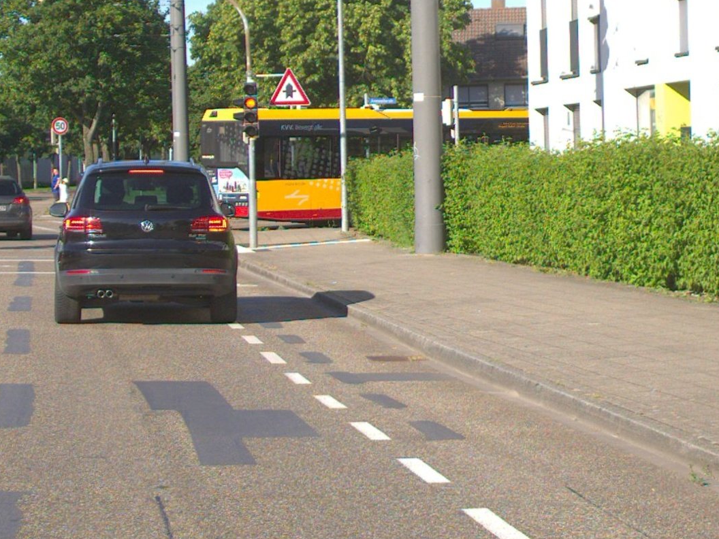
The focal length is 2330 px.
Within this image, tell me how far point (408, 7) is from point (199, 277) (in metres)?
56.0

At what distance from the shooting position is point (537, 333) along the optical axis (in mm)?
19490

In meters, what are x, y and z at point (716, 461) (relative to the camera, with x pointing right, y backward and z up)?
(1.82, -11.91, -0.97)

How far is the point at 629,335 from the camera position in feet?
61.6

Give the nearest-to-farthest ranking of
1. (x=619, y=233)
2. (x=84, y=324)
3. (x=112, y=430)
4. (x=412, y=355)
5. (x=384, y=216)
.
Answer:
(x=112, y=430), (x=412, y=355), (x=84, y=324), (x=619, y=233), (x=384, y=216)

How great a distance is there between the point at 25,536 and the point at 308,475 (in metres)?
2.13

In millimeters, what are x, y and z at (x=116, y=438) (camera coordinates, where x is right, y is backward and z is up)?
(-1379, -13318, -953)

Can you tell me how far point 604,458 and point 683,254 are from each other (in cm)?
1273

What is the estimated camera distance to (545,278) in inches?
1055

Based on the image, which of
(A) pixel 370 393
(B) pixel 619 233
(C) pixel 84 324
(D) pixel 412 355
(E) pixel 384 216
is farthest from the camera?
(E) pixel 384 216

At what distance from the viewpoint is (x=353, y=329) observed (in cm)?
2200

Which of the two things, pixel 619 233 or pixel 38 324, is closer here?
pixel 38 324

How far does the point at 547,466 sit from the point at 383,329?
10166 millimetres

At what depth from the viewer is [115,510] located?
10478 millimetres

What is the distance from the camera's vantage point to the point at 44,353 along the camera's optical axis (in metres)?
19.2

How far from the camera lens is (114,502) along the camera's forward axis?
421 inches

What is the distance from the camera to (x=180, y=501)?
425 inches

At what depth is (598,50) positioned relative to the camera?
142 ft

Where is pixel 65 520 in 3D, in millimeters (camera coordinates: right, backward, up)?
(-1263, -10093, -1074)

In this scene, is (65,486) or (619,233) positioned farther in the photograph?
(619,233)

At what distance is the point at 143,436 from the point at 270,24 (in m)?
62.2

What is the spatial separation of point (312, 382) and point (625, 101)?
25292mm

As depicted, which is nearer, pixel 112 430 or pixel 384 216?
pixel 112 430
